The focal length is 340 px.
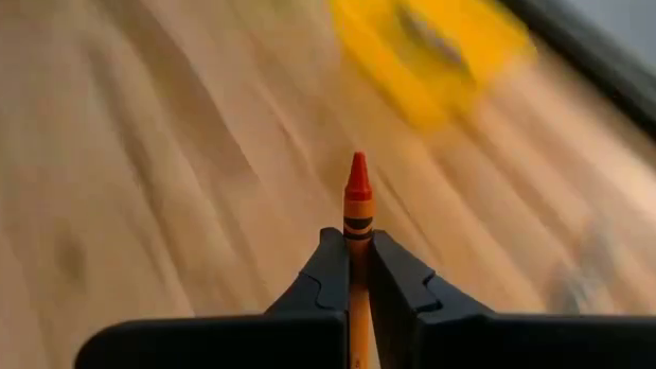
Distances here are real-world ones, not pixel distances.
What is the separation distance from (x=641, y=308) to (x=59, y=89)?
53.2cm

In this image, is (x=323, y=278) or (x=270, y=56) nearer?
(x=323, y=278)

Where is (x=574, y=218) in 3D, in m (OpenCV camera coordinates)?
(0.203, 0.028, 0.277)

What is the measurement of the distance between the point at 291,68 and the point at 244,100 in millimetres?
59

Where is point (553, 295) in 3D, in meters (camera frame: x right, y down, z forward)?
(0.169, 0.083, 0.252)

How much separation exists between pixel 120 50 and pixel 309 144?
0.229 meters

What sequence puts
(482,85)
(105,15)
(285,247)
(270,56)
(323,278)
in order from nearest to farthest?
(323,278)
(285,247)
(482,85)
(270,56)
(105,15)

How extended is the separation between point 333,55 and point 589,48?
255mm

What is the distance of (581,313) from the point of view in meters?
0.246

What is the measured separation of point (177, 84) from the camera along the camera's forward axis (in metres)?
0.338

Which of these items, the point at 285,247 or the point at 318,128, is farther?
the point at 318,128

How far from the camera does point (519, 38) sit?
0.287m

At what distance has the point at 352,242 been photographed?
3.67 inches

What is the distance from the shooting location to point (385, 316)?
77 mm

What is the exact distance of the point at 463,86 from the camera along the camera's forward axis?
1.087ft

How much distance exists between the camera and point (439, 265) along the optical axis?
0.861 feet

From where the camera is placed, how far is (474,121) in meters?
0.318

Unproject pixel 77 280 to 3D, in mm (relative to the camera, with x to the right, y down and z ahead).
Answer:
(-188, 72, 258)

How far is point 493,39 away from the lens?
0.308 metres

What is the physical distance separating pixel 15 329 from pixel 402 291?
306mm

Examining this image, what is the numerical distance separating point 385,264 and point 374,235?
20 mm

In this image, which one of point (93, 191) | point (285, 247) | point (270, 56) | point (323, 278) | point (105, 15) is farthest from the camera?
point (105, 15)

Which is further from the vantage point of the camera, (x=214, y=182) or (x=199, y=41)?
(x=199, y=41)
